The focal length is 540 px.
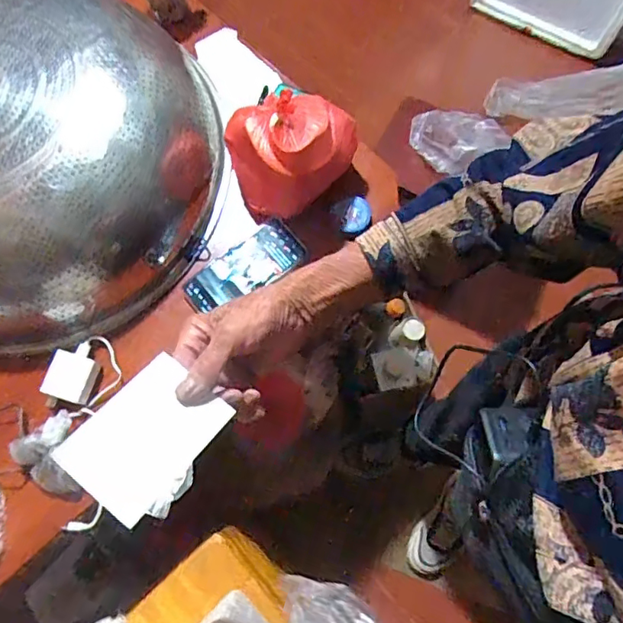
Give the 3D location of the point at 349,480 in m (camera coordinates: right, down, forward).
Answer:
(0.087, 0.393, 1.278)

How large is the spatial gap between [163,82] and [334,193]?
0.275m

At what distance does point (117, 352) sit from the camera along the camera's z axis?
2.301ft

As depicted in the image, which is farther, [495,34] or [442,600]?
[495,34]

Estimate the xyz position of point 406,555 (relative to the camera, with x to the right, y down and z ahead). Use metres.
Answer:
(0.212, 0.547, 1.241)

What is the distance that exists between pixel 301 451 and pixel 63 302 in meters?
0.731

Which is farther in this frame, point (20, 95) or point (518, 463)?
point (20, 95)

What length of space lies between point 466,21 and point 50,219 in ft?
5.297

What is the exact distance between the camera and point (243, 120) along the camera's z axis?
2.214 feet

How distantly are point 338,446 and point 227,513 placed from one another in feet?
0.956

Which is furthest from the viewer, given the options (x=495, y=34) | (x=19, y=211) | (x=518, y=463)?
(x=495, y=34)

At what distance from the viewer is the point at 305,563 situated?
49.21 inches

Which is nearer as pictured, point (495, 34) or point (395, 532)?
point (395, 532)

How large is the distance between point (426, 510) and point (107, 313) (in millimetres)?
896

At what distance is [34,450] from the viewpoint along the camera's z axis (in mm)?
644

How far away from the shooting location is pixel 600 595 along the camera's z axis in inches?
11.10

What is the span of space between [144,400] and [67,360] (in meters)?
0.355

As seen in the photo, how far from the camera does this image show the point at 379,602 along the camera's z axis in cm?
124.6

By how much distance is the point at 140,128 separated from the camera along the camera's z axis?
2.193 feet

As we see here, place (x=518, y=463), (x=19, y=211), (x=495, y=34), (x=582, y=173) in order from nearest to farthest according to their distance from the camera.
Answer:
(x=582, y=173), (x=518, y=463), (x=19, y=211), (x=495, y=34)

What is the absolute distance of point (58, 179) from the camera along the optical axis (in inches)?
24.43

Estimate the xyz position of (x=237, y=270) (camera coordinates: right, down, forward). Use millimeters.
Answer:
(-102, -56, 734)

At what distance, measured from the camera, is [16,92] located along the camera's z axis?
2.141ft
